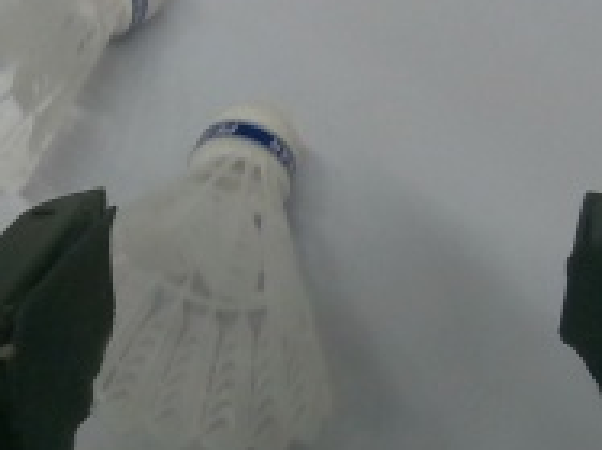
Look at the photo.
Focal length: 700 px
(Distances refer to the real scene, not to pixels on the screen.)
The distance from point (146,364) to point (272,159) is 0.06 m.
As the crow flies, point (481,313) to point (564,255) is 0.03 m.
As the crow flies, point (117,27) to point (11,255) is 0.13 m.
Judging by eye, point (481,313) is 0.18 m from the camera.
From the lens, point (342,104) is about 0.20 m away.
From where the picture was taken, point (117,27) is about 0.19 m away.
